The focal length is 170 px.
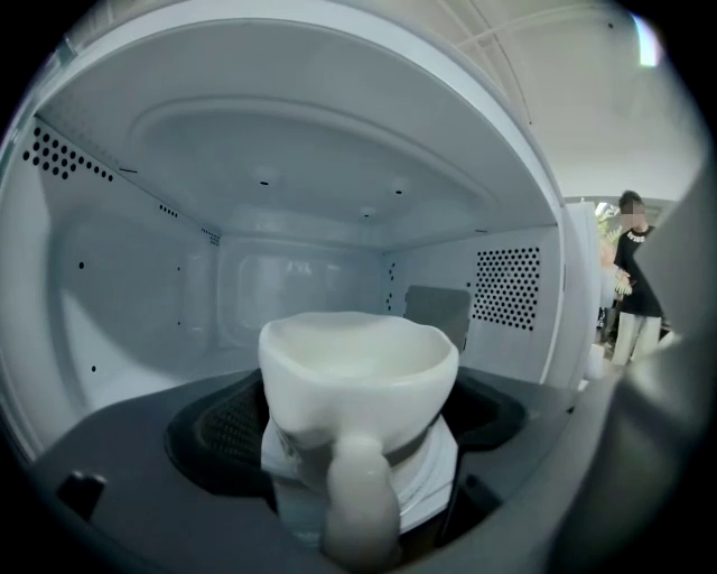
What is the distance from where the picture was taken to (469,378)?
6.7 centimetres

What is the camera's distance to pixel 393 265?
0.298 m

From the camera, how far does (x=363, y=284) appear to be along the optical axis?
1.035 feet

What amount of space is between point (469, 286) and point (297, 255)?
0.252 meters

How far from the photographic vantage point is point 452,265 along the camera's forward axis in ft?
0.603

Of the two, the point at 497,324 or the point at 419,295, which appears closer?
the point at 497,324

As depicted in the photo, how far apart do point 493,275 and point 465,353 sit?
0.087 metres

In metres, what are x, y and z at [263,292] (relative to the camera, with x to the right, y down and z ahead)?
(-0.154, 0.008, 0.254)

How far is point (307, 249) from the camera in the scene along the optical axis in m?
0.276

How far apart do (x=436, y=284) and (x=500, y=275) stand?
8.3 centimetres

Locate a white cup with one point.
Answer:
(360, 364)

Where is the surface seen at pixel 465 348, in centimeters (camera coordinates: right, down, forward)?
(11.5, 6.6, 15.9)

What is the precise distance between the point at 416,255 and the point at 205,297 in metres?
0.319

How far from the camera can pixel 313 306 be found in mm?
285

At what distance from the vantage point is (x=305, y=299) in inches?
11.02

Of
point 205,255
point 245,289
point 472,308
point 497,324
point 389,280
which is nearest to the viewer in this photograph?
point 497,324

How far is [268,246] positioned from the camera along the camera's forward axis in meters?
0.252

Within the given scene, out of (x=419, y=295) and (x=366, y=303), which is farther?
(x=366, y=303)
